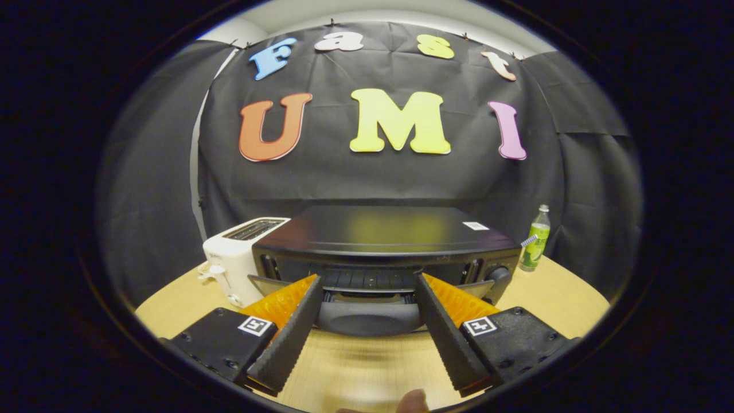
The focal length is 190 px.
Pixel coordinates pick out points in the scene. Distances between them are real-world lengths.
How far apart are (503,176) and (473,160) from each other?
6.37 inches

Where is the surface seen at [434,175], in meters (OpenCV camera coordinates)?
(0.208, -0.147, 0.587)

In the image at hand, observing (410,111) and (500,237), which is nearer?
(500,237)

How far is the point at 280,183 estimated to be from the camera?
0.580 meters

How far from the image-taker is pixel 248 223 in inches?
14.38

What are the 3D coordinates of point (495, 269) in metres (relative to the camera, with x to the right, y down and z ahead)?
(0.150, 0.077, 0.181)

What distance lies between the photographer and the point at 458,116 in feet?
1.836

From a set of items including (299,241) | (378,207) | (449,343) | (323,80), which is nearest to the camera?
(449,343)

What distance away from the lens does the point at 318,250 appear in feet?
0.603

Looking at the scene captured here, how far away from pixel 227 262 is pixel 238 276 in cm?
3.2

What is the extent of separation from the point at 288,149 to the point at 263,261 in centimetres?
51.7

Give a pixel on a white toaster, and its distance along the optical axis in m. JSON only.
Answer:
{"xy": [238, 255], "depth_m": 0.224}

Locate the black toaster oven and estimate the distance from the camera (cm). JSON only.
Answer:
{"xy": [390, 240], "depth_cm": 21.1}

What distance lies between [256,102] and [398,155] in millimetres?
653

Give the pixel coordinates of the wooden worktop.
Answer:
(367, 367)

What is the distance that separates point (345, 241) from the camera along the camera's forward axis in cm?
20.8

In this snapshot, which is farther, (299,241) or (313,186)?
(313,186)

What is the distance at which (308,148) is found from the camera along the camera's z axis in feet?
1.866

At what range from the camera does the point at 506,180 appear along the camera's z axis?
1.939 ft

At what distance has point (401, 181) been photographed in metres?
0.589

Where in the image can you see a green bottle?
[535, 239]
